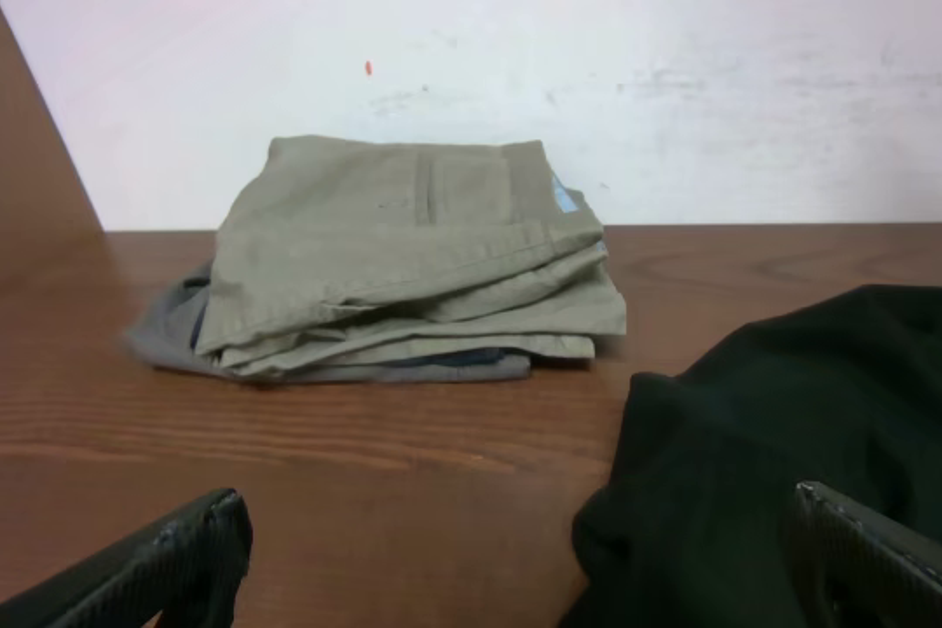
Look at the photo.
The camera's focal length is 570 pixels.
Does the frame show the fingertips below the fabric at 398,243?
yes
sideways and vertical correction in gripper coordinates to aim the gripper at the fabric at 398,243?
7.9 centimeters to the left and 5.1 centimeters down
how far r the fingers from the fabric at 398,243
30.4 centimeters
